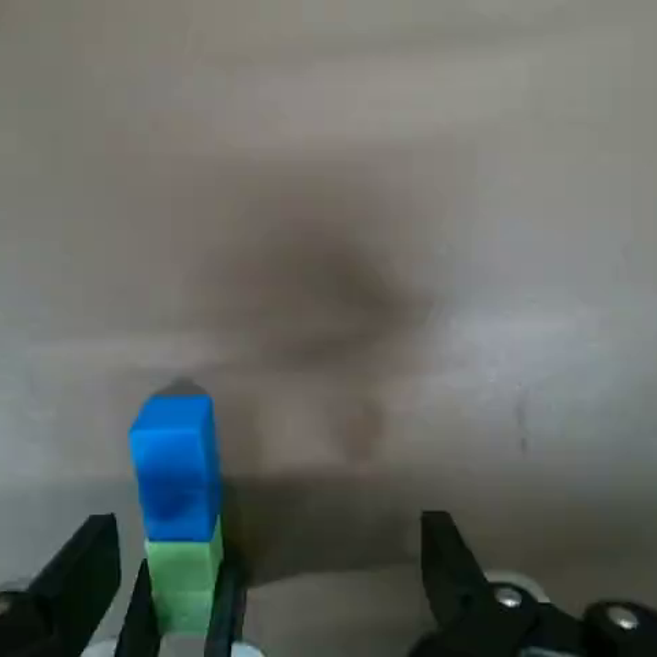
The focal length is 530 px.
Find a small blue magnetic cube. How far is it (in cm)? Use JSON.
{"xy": [173, 444], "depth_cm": 13.5}
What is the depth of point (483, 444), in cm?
16.2
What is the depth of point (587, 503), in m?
0.17
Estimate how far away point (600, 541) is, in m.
0.17
